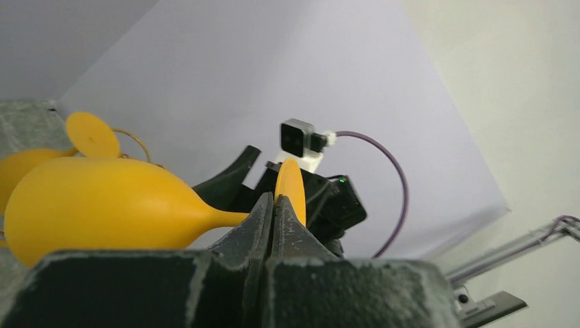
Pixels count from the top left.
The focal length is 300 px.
Can you see whether pixel 413,221 or pixel 193,15 is farther from the camera?
(1) pixel 413,221 (2) pixel 193,15
(1)

In this picture, how far from the camera is pixel 233,111?
(1) 116 in (2) 225 in (3) 59 in (4) 31 in
(4)

How far does pixel 128,141 lie from the point of view of this shot?
(1) 33 in (2) 15 in
(1)

Is pixel 483,192 nearer the camera than pixel 386,279, or is it the reverse?
(1) pixel 386,279 (2) pixel 483,192
(1)

